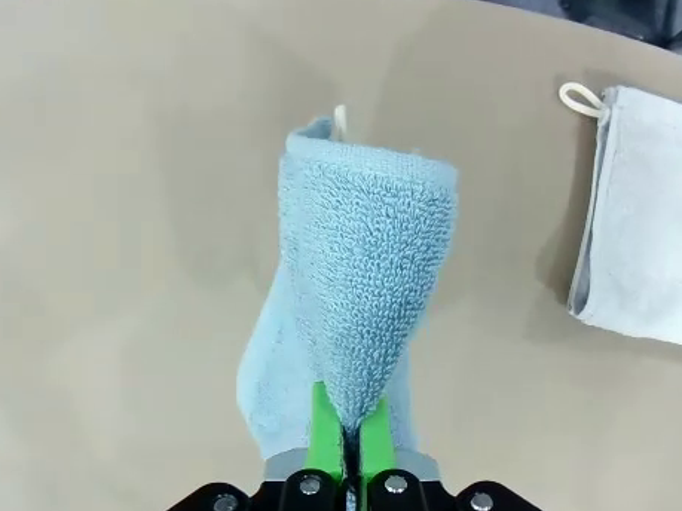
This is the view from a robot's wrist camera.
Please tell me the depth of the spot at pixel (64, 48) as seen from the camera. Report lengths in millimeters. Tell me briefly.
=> That's 390 millimeters.
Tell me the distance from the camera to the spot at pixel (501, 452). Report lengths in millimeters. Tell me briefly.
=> 402 millimeters, roughly.
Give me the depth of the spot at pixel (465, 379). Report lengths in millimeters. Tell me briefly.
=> Looks like 397 millimeters.
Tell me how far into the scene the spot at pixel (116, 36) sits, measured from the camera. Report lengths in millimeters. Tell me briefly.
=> The depth is 384 millimeters.
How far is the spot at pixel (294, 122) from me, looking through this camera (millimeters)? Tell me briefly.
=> Maybe 382 millimeters.
